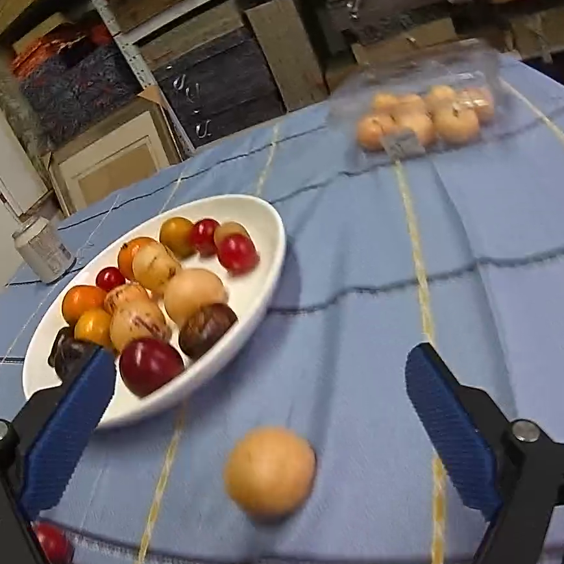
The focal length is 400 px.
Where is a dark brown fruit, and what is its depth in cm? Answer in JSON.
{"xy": [213, 320], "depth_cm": 24.6}
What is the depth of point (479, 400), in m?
0.07
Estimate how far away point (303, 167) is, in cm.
44.1
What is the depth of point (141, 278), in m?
0.32
